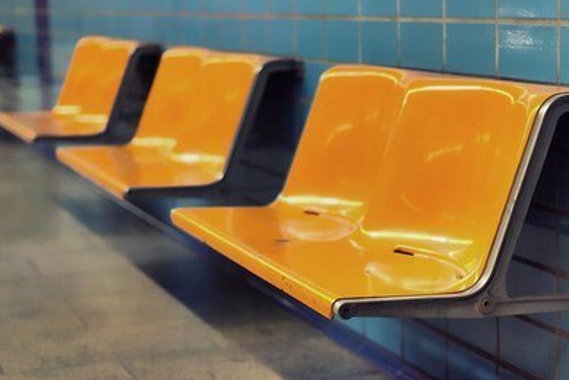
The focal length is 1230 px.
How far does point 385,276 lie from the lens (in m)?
2.52

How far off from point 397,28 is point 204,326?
1.19 m

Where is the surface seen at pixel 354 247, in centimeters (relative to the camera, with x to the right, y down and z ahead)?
(16, 13, 287)

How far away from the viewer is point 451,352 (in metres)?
3.16

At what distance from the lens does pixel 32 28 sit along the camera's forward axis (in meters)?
8.59

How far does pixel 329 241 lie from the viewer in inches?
115

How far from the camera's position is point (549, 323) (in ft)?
8.85

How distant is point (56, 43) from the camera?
25.6 feet

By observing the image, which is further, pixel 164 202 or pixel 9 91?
pixel 9 91

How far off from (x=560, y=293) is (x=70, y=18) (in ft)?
17.1

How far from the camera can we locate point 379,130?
3.23 metres

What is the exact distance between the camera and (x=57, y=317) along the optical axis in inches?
160

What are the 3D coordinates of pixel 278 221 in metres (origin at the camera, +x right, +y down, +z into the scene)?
(-0.02, 0.08, 3.23)

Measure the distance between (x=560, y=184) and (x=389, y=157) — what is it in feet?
1.62

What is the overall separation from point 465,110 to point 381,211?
0.36 metres

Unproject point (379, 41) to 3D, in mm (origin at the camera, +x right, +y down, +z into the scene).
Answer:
(272, -424, 3516)

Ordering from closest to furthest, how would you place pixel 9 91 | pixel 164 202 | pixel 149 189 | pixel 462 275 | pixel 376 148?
pixel 462 275
pixel 376 148
pixel 149 189
pixel 164 202
pixel 9 91

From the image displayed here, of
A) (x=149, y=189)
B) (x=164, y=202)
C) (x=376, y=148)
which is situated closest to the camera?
(x=376, y=148)

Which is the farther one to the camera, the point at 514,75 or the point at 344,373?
the point at 344,373

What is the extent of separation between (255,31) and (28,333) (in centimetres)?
140

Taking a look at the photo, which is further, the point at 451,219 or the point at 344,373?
the point at 344,373

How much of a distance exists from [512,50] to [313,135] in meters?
0.78

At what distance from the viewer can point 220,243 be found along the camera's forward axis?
9.88 ft
